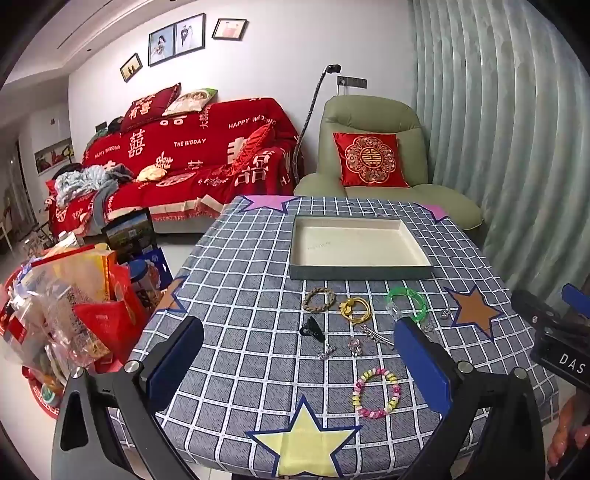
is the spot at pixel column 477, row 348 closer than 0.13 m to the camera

no

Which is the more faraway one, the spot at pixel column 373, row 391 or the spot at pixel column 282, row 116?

The spot at pixel column 282, row 116 is more distant.

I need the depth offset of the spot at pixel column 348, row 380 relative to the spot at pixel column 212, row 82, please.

Around -1.286 m, I think.

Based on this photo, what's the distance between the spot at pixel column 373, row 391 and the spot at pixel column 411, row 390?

Approximately 0.055 m.

